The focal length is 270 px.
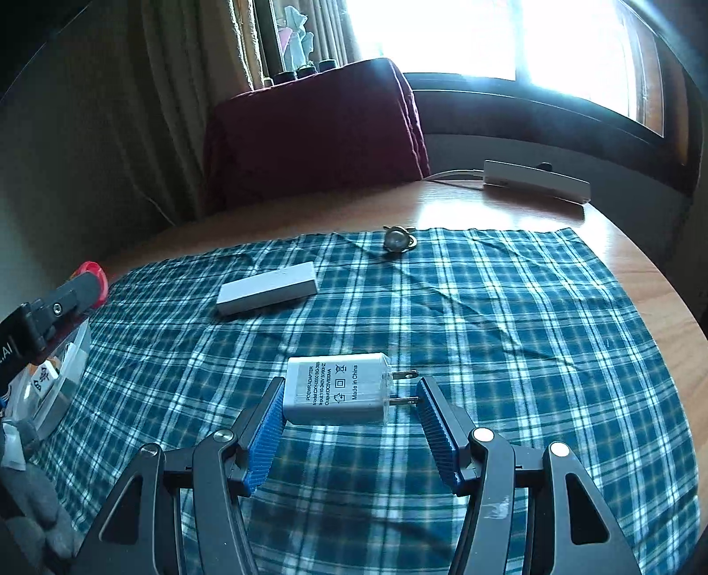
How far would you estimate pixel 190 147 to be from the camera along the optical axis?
1.657 feet

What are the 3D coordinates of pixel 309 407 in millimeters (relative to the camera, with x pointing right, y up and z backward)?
(-19, -38, -103)

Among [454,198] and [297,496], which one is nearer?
[297,496]

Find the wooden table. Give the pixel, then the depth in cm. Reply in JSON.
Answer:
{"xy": [460, 207], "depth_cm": 32.0}

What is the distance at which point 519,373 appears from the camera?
0.144 metres

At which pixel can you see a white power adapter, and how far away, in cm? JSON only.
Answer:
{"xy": [338, 393], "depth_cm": 10.5}

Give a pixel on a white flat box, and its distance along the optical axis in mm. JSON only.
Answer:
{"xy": [267, 288], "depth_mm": 218}

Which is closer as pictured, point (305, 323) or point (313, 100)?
point (305, 323)

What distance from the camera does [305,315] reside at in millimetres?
207

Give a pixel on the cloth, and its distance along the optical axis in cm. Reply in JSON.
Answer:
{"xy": [486, 319], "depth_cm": 17.7}

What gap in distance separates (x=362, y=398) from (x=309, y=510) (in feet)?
0.227

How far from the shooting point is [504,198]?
1.094 feet

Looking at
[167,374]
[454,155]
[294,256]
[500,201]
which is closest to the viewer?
[167,374]

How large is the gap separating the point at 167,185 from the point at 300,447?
81.9cm

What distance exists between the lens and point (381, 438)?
13.3 cm

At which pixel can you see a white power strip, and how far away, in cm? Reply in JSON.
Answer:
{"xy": [536, 180], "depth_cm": 31.3}

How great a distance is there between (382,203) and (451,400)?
29.4 centimetres

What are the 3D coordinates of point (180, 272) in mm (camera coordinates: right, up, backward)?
(-235, 53, -307)

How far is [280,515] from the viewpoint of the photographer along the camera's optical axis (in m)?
0.106

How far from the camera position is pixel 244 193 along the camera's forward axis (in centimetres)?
52.1

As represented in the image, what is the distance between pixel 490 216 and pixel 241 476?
13.72 inches

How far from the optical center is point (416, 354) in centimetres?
16.7

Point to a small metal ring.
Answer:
[395,240]
